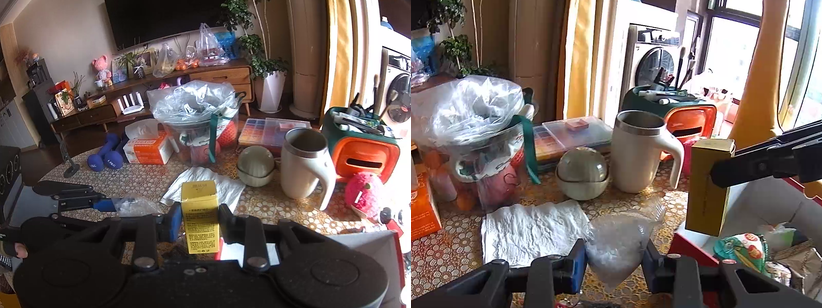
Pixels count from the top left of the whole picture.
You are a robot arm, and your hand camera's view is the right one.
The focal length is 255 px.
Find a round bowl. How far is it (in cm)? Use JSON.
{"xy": [582, 174], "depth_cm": 39.8}
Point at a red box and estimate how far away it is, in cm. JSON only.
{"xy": [785, 229], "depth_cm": 33.4}
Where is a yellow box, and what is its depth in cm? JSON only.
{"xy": [708, 186], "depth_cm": 17.6}
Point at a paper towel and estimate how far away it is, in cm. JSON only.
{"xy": [532, 229], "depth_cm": 36.9}
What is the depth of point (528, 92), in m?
0.43
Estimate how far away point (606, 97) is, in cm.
168.9
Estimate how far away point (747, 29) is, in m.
2.06
